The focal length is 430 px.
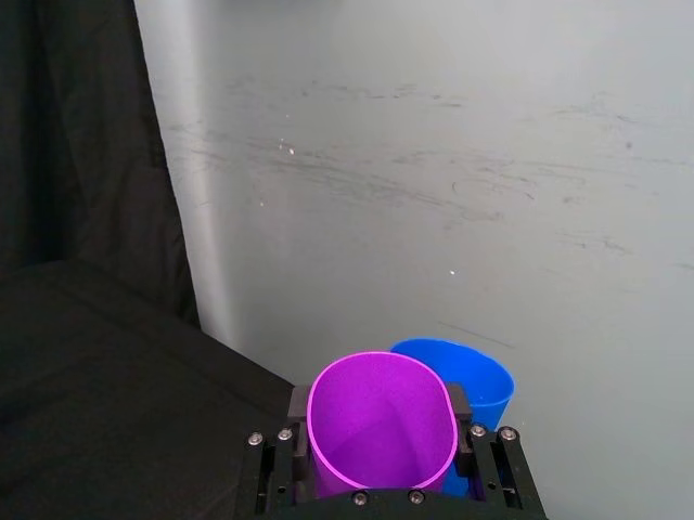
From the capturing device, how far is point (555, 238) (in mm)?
532

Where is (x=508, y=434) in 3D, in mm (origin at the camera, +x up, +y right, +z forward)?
(-57, 52, 138)

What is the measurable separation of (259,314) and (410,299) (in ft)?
1.351

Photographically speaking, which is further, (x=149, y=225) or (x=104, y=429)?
(x=149, y=225)

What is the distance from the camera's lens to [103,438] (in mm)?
391

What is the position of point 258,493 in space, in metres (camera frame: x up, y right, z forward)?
(-0.067, -0.025, 0.121)

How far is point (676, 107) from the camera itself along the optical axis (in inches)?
16.68

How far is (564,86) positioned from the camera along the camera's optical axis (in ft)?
1.554

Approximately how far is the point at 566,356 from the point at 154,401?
0.514m

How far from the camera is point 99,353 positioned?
50.6cm

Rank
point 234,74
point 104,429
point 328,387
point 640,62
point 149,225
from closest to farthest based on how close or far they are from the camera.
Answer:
point 328,387 → point 104,429 → point 640,62 → point 234,74 → point 149,225

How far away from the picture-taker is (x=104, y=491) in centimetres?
34.1

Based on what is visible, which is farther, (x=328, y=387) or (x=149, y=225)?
(x=149, y=225)

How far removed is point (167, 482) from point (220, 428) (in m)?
0.066

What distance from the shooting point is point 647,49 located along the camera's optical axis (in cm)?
42.2

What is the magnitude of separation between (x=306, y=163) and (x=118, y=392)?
45.7 cm

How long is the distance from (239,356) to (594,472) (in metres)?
0.529

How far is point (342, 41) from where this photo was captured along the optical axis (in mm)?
621

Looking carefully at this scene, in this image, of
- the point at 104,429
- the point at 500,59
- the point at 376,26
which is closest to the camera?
the point at 104,429

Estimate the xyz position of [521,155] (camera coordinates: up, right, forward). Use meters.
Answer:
(0.130, 0.216, 0.525)

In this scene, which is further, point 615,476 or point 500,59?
point 615,476

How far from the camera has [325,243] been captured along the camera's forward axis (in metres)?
0.773

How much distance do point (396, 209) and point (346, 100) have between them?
7.20 inches
